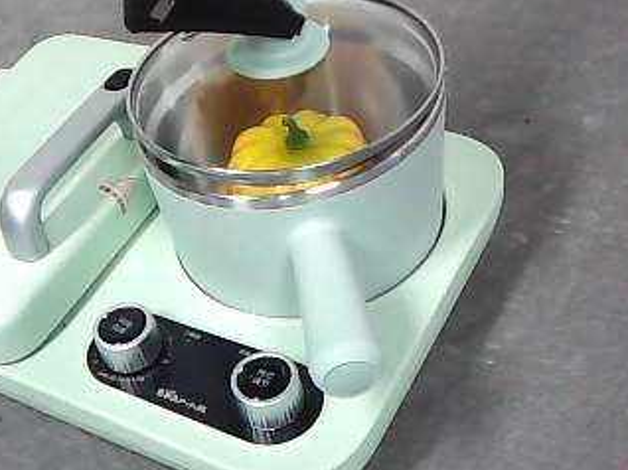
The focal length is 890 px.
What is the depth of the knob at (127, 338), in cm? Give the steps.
True span ≈ 3.5 cm
Edges: (113, 309), (142, 367)
Span in pixels = sqrt((142 - 113)^2 + (367 - 309)^2) = 65 px
Depth = focal length * true span / span in pixels = 890 * 3.5 / 65 = 47.9 cm
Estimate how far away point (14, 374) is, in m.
0.486
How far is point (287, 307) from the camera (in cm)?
46.2
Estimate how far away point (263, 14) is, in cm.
41.5
